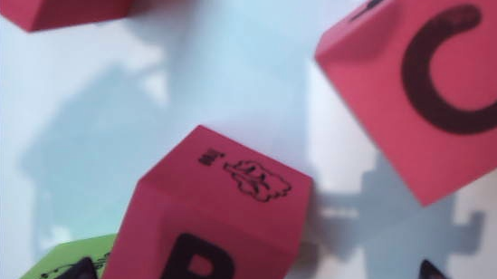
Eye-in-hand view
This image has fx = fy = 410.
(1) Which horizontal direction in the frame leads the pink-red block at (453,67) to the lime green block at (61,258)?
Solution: left
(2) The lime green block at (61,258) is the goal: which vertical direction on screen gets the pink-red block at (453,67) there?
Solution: down
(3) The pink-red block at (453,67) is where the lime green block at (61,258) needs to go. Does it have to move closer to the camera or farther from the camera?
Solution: closer
